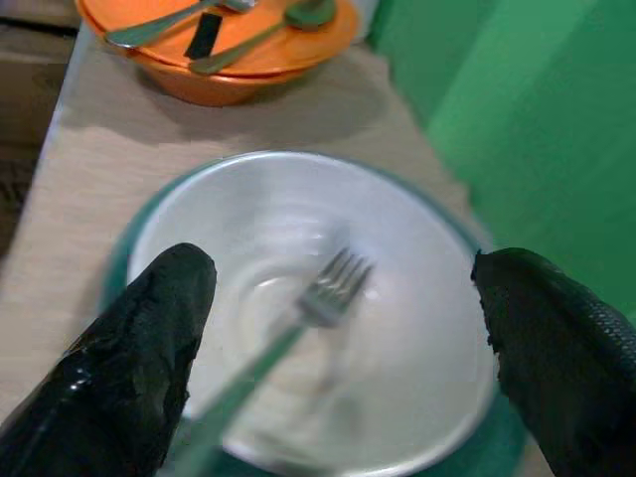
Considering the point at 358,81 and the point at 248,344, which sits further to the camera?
the point at 358,81

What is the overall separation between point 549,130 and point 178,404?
0.286 meters

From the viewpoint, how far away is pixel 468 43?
1.114 ft

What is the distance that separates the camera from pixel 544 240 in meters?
0.271

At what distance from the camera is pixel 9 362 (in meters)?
0.178

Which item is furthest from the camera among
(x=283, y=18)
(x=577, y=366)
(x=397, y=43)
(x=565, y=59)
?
(x=397, y=43)

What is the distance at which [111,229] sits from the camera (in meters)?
0.235

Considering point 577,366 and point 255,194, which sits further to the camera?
point 255,194

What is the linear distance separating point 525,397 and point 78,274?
214 millimetres

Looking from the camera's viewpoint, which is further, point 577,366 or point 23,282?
point 23,282

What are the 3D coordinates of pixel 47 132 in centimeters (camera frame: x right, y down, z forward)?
(-18.4, -6.9, 27.2)

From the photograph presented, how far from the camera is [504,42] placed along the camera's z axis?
305 millimetres

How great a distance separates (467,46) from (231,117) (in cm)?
21.0

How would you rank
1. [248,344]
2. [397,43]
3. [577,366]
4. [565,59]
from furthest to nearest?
[397,43], [565,59], [248,344], [577,366]

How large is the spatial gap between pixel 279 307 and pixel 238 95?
0.191m

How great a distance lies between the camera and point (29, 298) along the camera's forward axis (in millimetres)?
198

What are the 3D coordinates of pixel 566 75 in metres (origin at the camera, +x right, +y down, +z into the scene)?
(0.162, -0.103, 0.258)

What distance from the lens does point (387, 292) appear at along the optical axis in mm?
215

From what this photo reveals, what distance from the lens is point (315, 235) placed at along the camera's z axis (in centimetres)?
22.3

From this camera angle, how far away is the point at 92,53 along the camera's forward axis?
341 mm

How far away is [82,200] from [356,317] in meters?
0.178

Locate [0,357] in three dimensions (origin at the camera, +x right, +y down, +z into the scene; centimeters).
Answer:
(-14.2, 5.5, 17.9)

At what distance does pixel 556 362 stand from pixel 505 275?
0.022 meters
